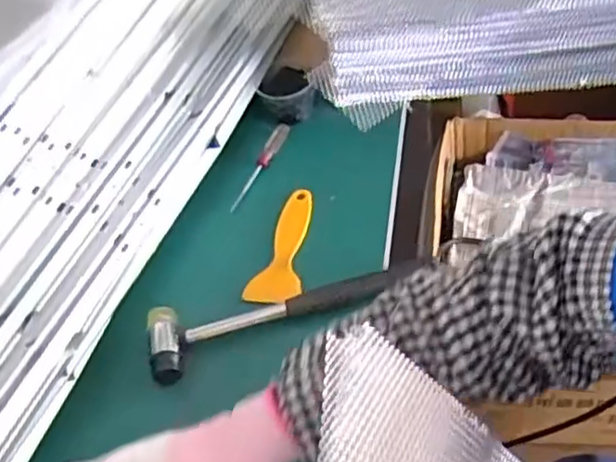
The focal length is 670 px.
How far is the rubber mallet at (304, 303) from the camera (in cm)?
57.6
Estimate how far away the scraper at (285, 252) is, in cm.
62.9
